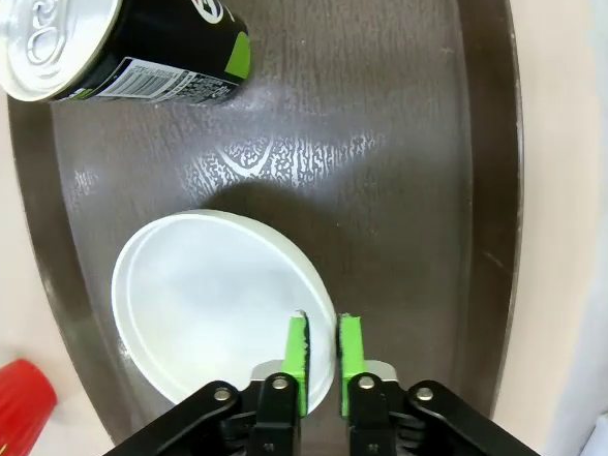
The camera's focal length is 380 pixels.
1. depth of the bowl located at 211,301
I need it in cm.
17.6
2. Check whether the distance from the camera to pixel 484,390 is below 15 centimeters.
No
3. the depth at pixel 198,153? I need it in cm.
19.6
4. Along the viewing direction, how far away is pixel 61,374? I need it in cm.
27.5
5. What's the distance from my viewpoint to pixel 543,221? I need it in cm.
18.4
